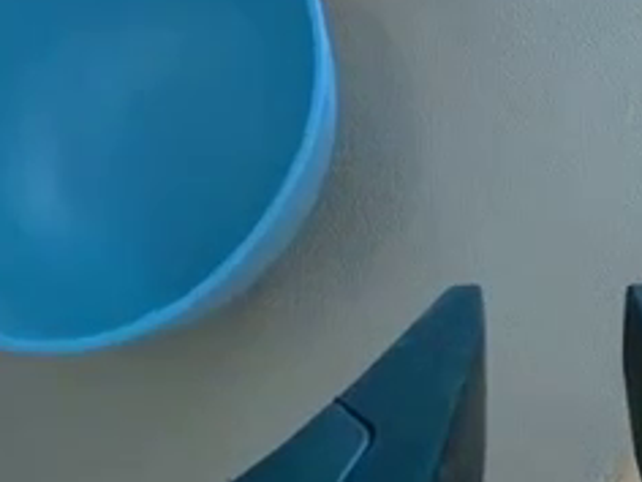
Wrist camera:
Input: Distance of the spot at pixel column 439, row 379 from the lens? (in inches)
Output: I'd estimate 3.1 in.
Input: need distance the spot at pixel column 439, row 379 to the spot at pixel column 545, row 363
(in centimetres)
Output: ~21.1 cm
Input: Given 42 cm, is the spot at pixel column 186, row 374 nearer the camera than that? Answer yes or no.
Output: yes
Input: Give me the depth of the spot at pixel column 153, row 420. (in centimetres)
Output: Estimated at 31.9 cm.
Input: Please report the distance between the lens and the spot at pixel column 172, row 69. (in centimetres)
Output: Depth: 33.0 cm.
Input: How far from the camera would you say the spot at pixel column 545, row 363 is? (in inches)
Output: It's about 11.0 in away.
